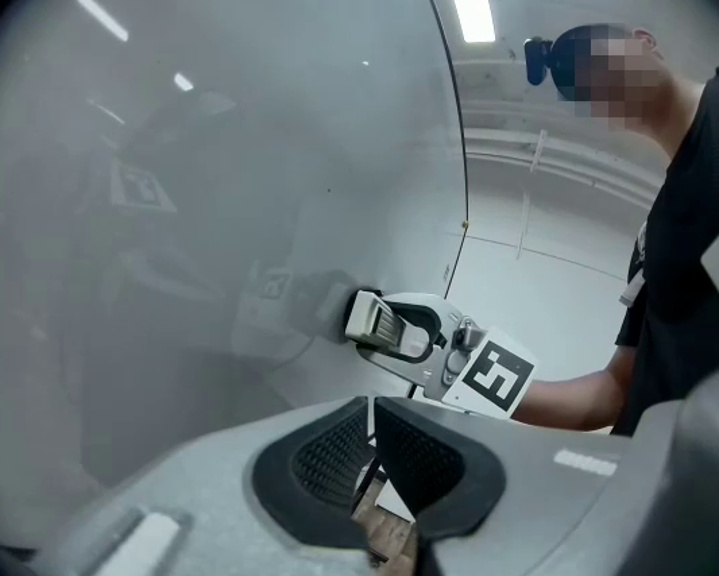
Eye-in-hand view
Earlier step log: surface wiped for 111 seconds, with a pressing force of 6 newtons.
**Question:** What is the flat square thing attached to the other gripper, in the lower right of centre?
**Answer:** A black-and-white patterned marker

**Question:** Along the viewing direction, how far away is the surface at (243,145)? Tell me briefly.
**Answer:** About 0.107m from the camera.

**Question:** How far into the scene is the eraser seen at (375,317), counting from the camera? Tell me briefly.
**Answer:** Roughly 0.231m from the viewpoint.

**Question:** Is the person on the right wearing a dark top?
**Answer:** Yes

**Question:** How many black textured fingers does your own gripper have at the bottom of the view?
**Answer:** Two

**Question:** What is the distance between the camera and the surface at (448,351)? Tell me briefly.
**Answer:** Somewhere near 0.214m.

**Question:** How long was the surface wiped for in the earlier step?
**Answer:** 111 seconds

